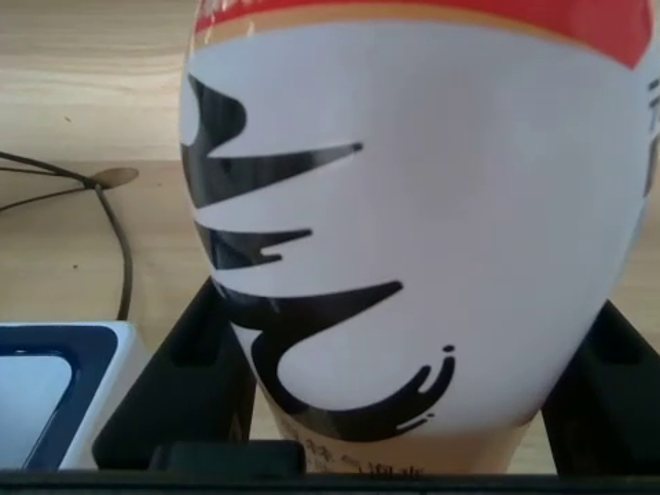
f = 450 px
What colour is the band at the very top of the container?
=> Red
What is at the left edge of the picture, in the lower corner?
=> It is part of a white object with rounded corners and a dark blue border around a pale panel.
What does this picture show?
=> A close view from a gripper camera shows a rounded, mostly white container with bold black brushstroke markings between dark gripper fingers, above a light wood-grain surface.
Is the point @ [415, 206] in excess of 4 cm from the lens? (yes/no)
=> yes
